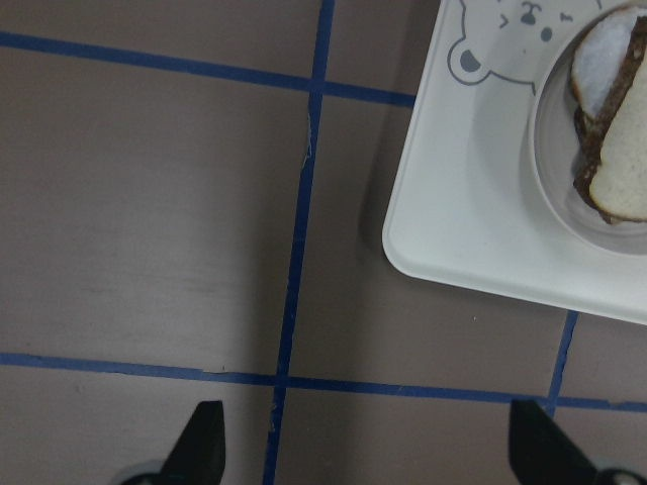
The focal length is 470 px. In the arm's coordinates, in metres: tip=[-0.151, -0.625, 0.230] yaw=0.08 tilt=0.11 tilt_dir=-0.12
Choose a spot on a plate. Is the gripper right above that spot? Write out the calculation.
Plate: at (556, 156)
Going straight down, the gripper lands at: (314, 276)
Error right in the image ≈ 0.196 m
Error up in the image ≈ 0.095 m
Image right, in the arm's axes = (cos(yaw), sin(yaw)) = (cos(0.08), sin(0.08)) = (0.997, 0.080)
Image up, in the arm's axes = (-sin(yaw), cos(yaw)) = (-0.080, 0.997)
Move = error right × image right + error up × image up = 0.196 × (0.997, 0.080) + 0.095 × (-0.080, 0.997) = (0.188, 0.110) m
Goal = tip + move = (-0.151, -0.625) + (0.188, 0.110) = (0.037, -0.515) m
Distance to move = √(0.188² + 0.110²) = 0.218 m
Lined up (within 0.02 m)? 0.218 ≥ 0.02, so no
